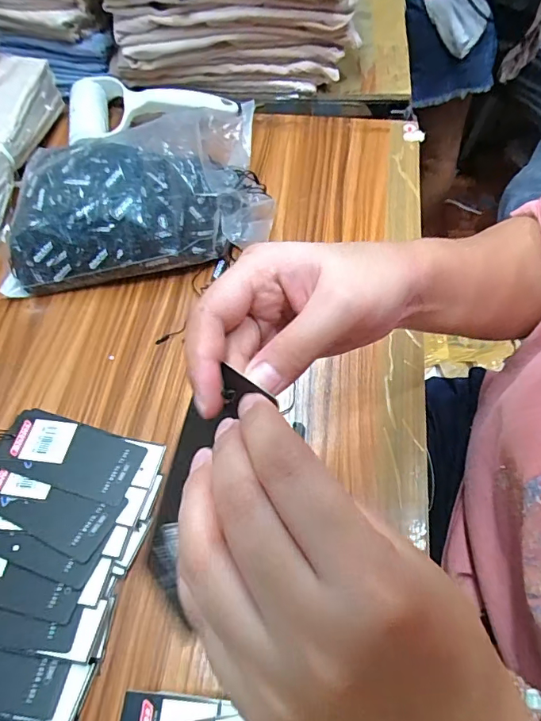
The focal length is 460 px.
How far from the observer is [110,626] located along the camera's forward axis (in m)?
0.29

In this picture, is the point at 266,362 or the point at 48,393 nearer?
the point at 266,362

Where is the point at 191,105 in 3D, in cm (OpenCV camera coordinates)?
(-9.1, -29.5, 53.7)

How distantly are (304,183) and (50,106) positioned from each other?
30.6 cm

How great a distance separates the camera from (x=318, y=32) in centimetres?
50.9

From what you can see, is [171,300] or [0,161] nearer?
[171,300]

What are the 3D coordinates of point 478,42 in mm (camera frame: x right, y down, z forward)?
(412, -628, 912)

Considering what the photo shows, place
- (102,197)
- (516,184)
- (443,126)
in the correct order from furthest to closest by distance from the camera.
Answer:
(516,184) → (443,126) → (102,197)

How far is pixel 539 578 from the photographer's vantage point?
248 mm

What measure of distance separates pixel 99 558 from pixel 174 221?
293 millimetres

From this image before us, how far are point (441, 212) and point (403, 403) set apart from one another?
1.54m

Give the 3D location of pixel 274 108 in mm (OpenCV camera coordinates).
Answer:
(5, -313, 575)

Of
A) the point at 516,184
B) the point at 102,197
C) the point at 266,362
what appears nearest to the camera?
the point at 266,362

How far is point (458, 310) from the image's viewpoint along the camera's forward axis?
27.5 centimetres

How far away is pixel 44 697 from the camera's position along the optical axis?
264 mm

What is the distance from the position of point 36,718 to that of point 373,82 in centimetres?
67.7

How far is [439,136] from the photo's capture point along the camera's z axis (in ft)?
3.60

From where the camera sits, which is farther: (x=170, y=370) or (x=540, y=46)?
(x=540, y=46)

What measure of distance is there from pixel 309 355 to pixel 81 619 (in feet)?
0.77

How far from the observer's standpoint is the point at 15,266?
0.42 metres

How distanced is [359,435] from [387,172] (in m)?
0.32

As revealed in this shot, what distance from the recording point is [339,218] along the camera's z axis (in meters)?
0.48

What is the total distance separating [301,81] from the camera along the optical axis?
0.55 meters
